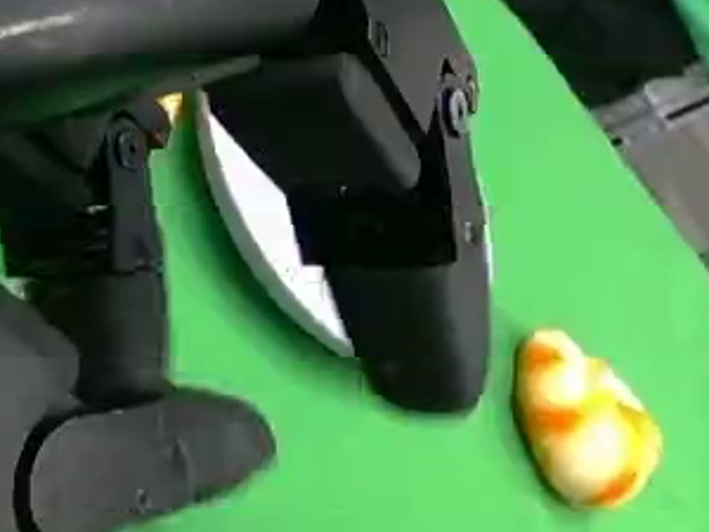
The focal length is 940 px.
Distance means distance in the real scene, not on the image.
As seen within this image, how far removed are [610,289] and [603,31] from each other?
0.524m

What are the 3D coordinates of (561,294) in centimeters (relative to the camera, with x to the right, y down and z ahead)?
(13.4, 1.9, 61.0)

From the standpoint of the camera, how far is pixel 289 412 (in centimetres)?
36.5

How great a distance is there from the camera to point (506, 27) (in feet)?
2.356

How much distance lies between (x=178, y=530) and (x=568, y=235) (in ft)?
1.398

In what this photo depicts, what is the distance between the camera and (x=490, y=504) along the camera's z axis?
45.2 cm

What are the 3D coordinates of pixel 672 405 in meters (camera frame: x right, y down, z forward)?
(0.236, 0.104, 0.694)

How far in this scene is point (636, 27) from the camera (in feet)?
3.585

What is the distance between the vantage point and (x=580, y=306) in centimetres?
62.8

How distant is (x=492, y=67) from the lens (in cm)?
66.6

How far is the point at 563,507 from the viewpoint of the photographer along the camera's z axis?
506mm

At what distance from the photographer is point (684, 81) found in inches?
44.54

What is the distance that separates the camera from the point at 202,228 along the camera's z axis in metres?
0.366

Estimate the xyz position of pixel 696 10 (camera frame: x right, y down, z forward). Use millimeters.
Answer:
(385, -290, 1062)
